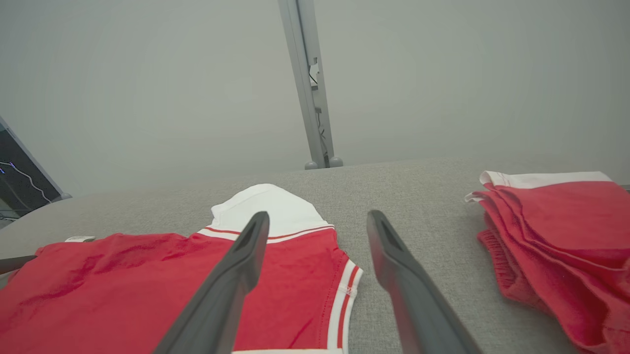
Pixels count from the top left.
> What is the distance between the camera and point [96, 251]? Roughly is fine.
26 cm
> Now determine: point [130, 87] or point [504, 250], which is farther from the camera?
point [130, 87]
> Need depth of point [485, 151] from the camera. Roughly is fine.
65 cm
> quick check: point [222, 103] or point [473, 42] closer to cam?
point [473, 42]
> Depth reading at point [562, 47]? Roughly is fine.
50 cm
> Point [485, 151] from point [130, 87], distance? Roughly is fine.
98 cm
